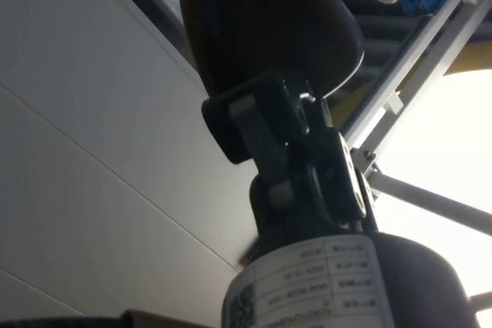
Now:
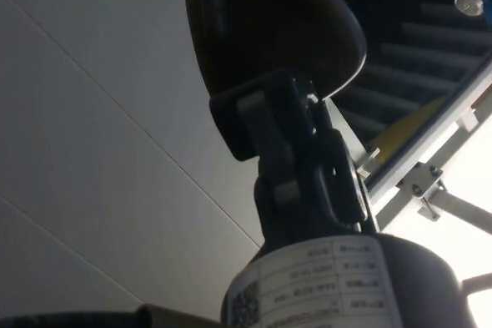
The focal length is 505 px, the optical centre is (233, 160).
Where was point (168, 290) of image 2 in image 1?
[122, 303]
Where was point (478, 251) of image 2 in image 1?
[415, 226]
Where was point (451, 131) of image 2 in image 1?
[379, 115]
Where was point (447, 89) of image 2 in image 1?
[372, 75]
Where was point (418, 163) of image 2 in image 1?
[352, 148]
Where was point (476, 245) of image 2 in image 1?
[413, 221]
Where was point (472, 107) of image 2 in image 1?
[396, 90]
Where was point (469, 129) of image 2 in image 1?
[395, 112]
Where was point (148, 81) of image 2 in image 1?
[80, 94]
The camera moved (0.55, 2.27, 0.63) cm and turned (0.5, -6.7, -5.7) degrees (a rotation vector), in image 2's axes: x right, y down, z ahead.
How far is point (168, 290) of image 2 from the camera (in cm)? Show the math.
In image 1: (122, 303)
Lens distortion: small
With the camera's turn undone = (122, 303) rotated by (-0.5, 6.7, 5.7) degrees = (169, 296)
Parallax in y = 296 - 290 = 6 px, too small to triangulate
Estimated depth ~ 172.9 cm
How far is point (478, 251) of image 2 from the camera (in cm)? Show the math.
In image 1: (415, 226)
Lens distortion: small
With the camera's turn undone = (415, 226) rotated by (-0.5, 6.7, 5.7) degrees = (477, 256)
Parallax in y = 256 - 251 = 5 px, too small to triangulate
Estimated depth ~ 216.4 cm
